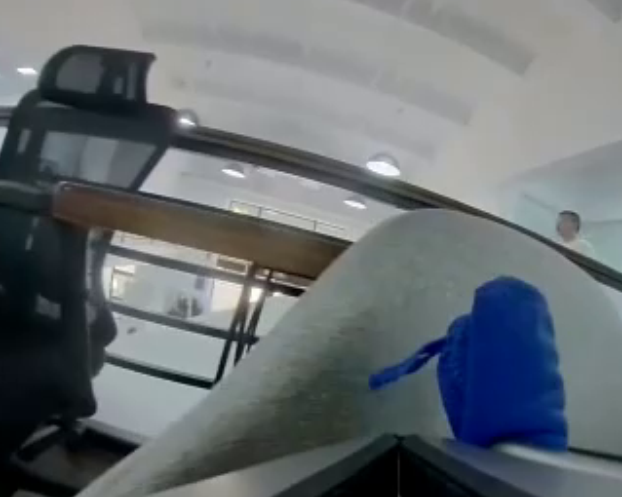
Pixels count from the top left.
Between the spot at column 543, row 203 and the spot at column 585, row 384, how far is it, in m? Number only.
4.43
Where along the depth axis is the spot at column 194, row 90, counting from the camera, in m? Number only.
5.15
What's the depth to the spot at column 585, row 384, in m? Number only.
0.15
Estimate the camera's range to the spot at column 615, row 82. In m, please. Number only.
1.43
